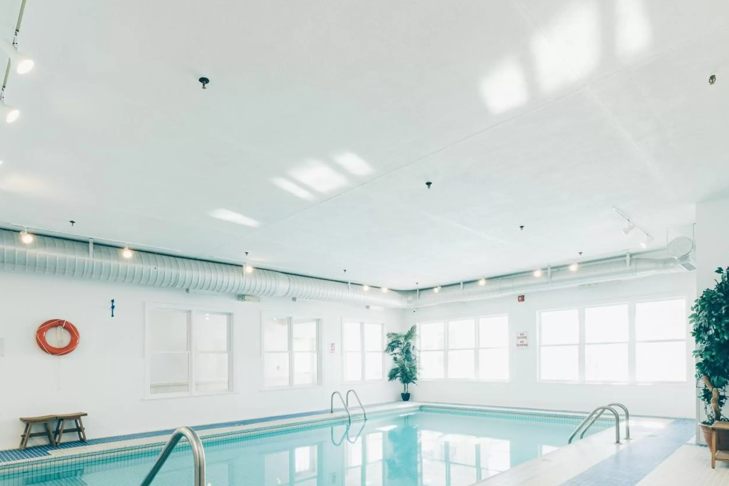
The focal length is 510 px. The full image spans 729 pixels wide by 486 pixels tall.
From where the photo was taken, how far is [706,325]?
5.42m

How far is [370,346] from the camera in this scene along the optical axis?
12.9 m

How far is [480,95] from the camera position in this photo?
135 inches

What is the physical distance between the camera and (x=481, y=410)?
10.9 meters

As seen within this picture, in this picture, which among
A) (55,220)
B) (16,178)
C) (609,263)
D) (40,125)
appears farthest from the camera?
(609,263)

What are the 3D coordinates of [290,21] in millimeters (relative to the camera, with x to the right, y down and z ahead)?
(-378, -1123, 2595)

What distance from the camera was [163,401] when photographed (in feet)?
27.4

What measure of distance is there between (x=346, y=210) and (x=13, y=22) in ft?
12.4

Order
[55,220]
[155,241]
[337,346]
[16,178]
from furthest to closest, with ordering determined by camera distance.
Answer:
[337,346], [155,241], [55,220], [16,178]

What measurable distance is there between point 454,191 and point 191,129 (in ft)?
9.02

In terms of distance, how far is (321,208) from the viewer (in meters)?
5.79

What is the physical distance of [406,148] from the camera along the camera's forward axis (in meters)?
4.22

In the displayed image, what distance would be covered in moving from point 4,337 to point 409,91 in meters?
6.72

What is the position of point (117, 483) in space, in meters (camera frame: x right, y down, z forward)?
(-2.74, 2.68, 5.48)

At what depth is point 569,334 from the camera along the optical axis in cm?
1079

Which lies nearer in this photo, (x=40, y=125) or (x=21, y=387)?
(x=40, y=125)

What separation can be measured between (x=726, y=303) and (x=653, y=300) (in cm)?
465

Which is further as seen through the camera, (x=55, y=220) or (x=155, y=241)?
(x=155, y=241)

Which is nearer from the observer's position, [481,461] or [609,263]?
[481,461]

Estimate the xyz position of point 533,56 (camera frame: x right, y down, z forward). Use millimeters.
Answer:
(965, -1069, 3002)

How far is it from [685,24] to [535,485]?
3742 mm

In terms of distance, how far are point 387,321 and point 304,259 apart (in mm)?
5247

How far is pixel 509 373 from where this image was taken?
11.3 metres
